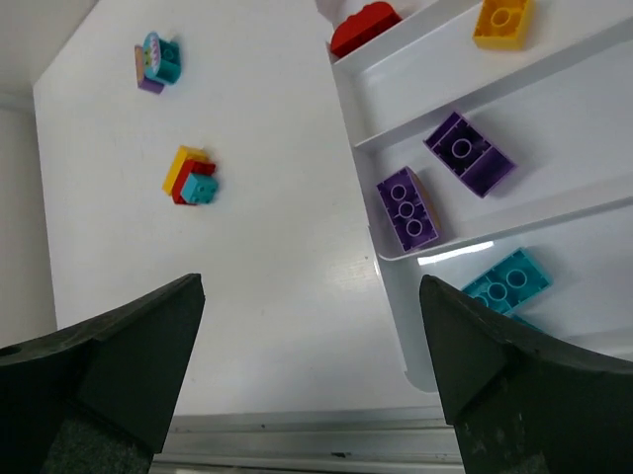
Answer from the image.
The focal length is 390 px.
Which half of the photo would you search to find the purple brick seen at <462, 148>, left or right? Right
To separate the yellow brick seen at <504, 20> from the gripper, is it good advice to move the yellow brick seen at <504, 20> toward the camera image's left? No
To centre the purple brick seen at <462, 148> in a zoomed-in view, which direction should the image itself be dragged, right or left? Left
